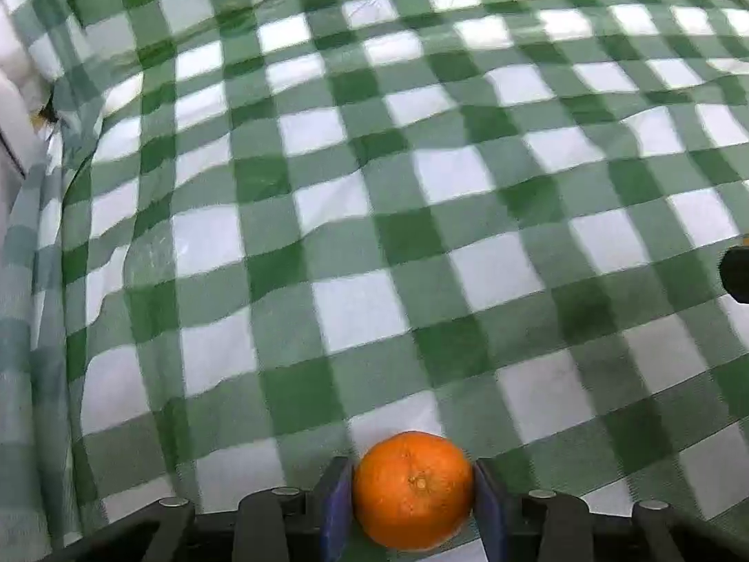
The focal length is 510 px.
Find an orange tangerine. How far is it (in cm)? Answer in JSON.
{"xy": [413, 491], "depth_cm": 13.8}
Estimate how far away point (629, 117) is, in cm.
25.9
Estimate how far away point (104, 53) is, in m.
0.273
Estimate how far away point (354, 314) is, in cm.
21.0
